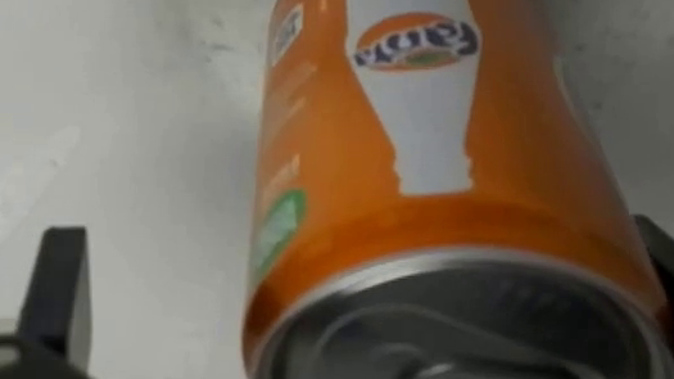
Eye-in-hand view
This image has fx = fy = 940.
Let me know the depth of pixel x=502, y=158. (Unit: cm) About 13 centimeters.
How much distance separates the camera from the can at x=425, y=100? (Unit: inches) It's roughly 6 inches from the lens.
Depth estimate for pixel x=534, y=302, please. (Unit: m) 0.13 meters, roughly.
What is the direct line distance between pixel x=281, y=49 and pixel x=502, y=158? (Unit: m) I'd say 0.06 meters.
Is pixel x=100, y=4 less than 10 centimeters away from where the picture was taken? Nope.
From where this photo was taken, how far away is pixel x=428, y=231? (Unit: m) 0.12 meters.
